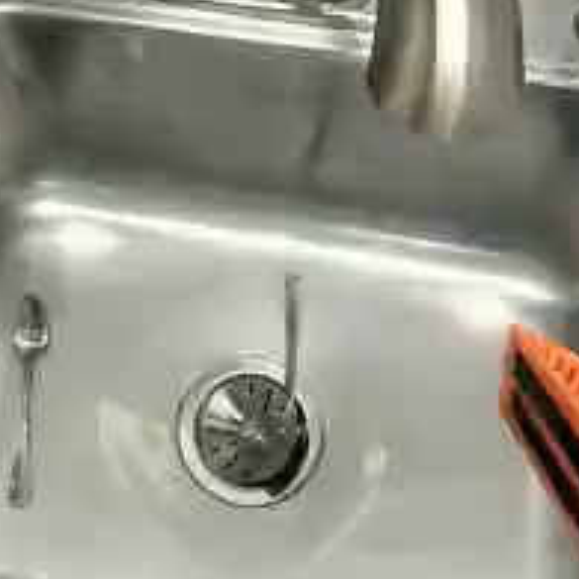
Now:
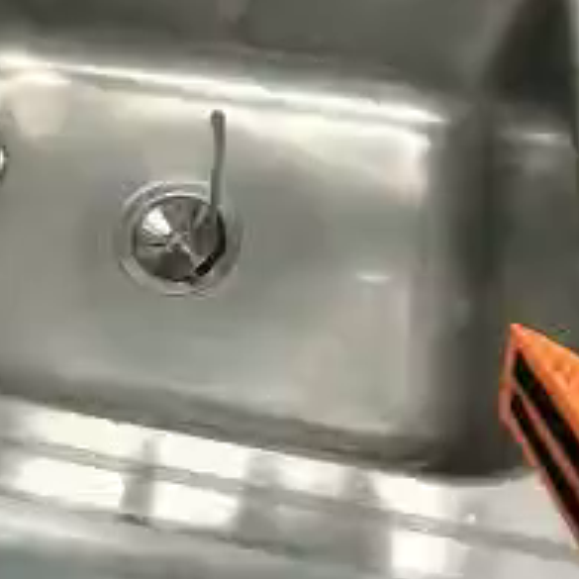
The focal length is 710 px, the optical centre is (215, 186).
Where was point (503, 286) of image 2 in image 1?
out of view
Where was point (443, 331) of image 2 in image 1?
[572, 573]
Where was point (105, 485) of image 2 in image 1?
out of view
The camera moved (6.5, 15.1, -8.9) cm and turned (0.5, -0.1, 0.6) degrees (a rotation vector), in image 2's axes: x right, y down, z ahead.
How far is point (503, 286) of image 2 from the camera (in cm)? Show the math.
Same point in image 1: out of view, so can't triangulate
Depth ≈ 51.1 cm
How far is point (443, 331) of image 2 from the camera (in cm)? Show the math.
Same point in image 1: (572, 573)
Lens distortion: small
Corrected for the turn = (572, 573) rotated by (-0.5, 0.1, -0.6) degrees = (579, 578)
Shift in y = 578 - 331 = 247 px
Pixels from centre = 578 - 186 = 392 px
Depth = (focal length * move down - pixels from centre * move ahead) / shift = (710 * 15.1 - 392 * (-8.9)) / 247 = (10721 - (-3488.8)) / 247 = 14209.8 / 247 = 57.5 cm
